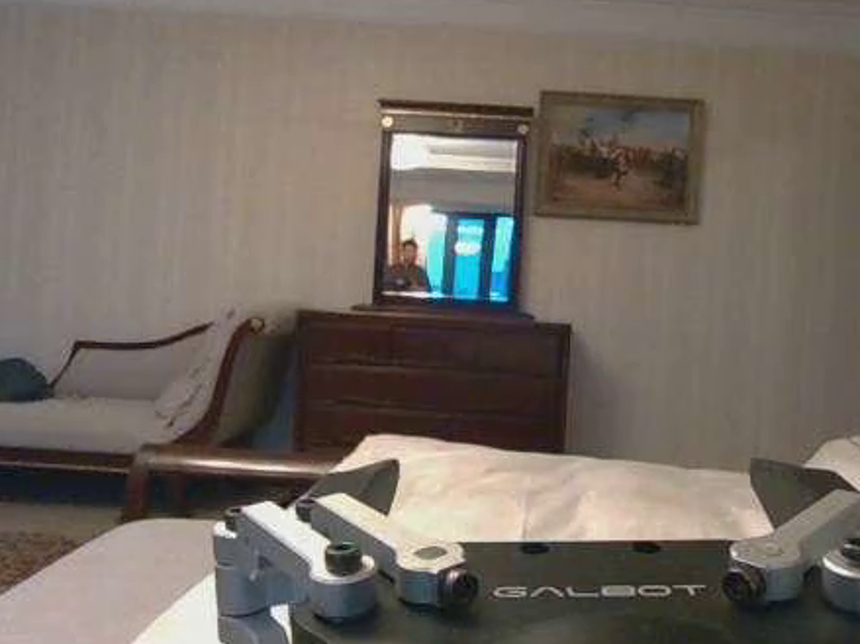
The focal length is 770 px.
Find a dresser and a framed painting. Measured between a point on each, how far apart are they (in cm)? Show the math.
Dresser: at (480, 380), depth ~ 322.9 cm
Framed painting: at (616, 155), depth ~ 374.0 cm
Offset in the image plane ~ 120.6 cm
Depth offset = 374.0 - 322.9 = 51.1 cm
Total distance = sqrt(offset in the image plane**2 + depth offset**2) = sqrt(120.6**2 + 51.1**2) = 131.0 cm
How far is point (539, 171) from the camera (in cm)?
372.9
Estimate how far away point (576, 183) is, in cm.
373.4
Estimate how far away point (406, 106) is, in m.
3.659
